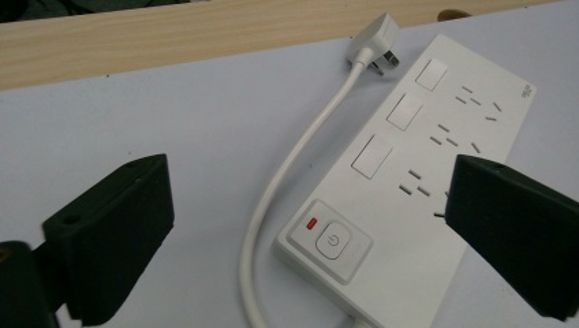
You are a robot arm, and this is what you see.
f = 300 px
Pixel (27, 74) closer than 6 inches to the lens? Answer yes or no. No
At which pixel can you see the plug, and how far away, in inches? (374, 41), 8.3 inches
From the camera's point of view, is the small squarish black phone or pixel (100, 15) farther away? I can't find the small squarish black phone in this picture.
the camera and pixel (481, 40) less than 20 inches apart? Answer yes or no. Yes
